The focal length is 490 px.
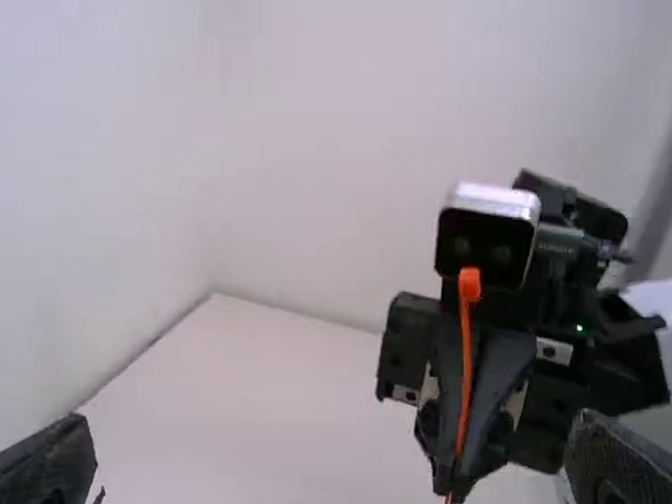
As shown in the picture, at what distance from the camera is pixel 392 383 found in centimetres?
27.5

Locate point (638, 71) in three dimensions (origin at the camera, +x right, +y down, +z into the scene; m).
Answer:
(0.480, -0.286, 0.776)

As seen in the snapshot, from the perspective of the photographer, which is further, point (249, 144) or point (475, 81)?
point (249, 144)

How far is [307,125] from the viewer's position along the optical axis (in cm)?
92.1

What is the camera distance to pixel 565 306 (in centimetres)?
29.7

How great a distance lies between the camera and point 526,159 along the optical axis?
85.4 centimetres

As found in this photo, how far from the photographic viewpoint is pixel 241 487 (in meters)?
0.586

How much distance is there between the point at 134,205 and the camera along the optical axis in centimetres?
72.6

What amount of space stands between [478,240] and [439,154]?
0.692 metres

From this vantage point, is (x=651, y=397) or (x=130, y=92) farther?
(x=130, y=92)

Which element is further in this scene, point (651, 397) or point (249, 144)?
point (249, 144)

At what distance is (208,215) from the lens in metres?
0.979

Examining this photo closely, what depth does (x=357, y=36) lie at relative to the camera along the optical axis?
33.64 inches

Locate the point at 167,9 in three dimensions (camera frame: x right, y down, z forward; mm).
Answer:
(-246, -354, 708)

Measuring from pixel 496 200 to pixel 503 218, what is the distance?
1.1 centimetres

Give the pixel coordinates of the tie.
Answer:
(464, 371)

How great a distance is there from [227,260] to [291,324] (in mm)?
202

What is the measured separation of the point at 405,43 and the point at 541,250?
2.340ft
